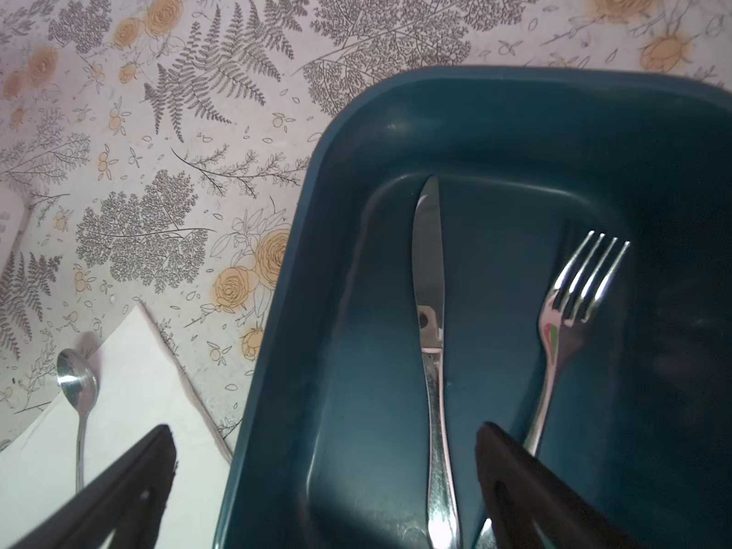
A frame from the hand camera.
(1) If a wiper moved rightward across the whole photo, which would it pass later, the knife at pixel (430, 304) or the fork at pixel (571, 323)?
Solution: The fork.
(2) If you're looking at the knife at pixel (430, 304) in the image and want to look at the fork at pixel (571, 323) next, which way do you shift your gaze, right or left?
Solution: Right.
